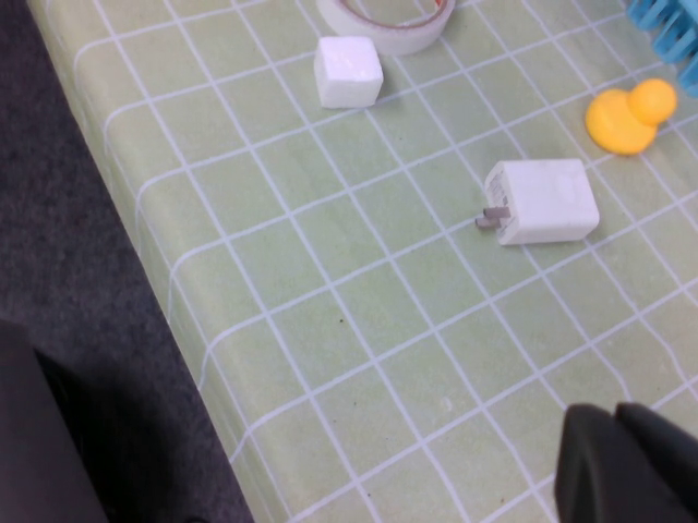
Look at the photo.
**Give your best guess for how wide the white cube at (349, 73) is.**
4.0 centimetres.

